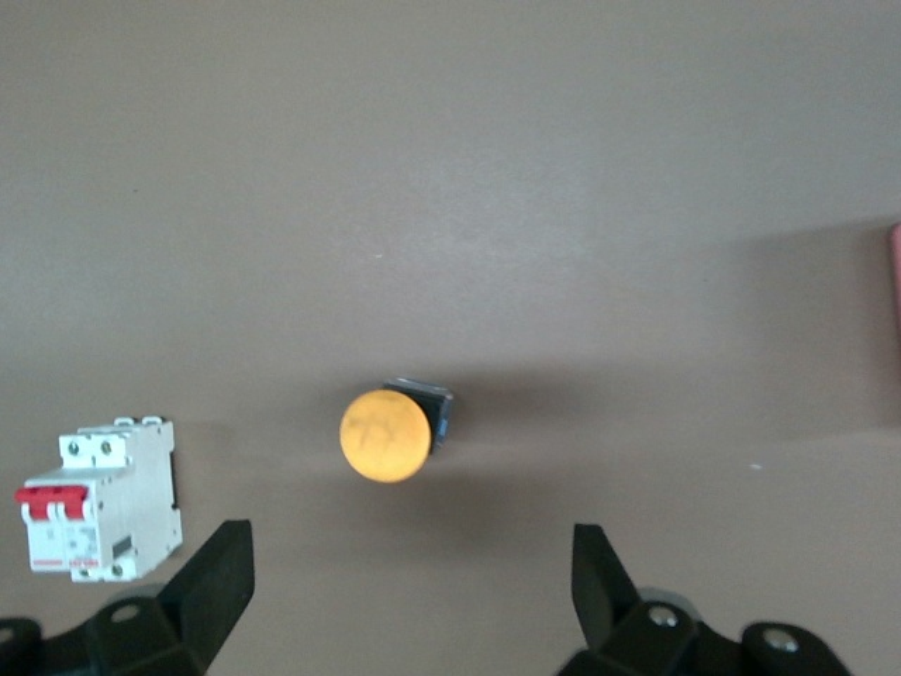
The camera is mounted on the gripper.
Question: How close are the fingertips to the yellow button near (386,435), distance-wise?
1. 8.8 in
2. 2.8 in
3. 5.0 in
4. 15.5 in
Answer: 2

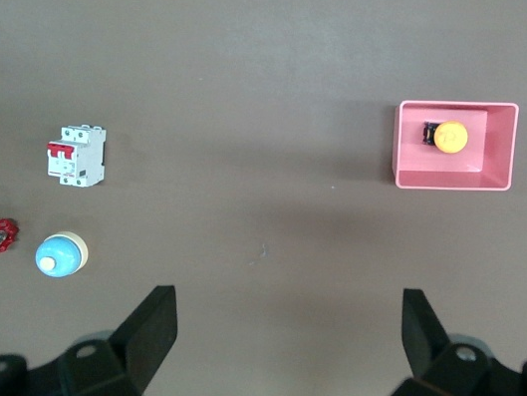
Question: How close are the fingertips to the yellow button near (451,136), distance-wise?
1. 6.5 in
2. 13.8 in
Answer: 2

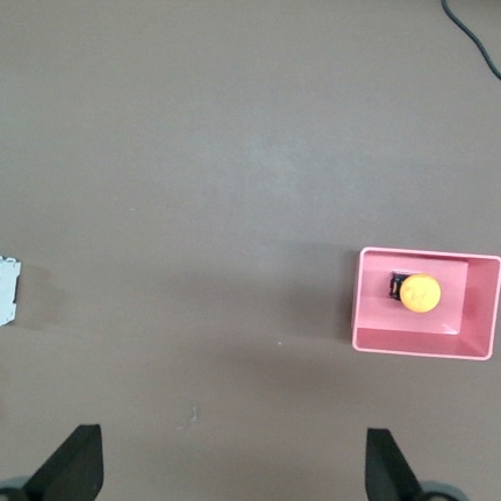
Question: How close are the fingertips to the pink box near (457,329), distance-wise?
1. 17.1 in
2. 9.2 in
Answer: 1

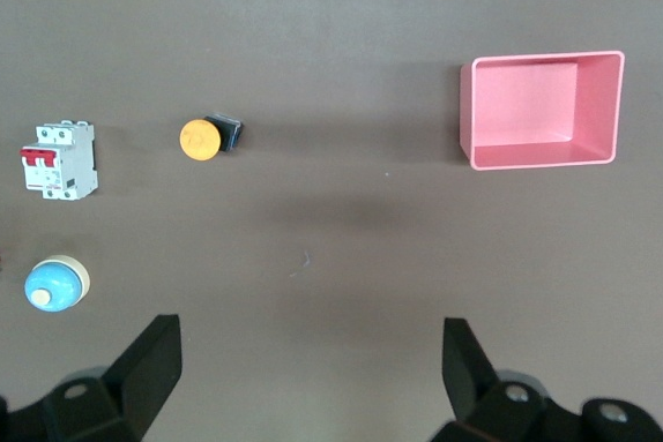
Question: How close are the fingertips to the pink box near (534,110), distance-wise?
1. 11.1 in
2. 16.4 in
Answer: 2

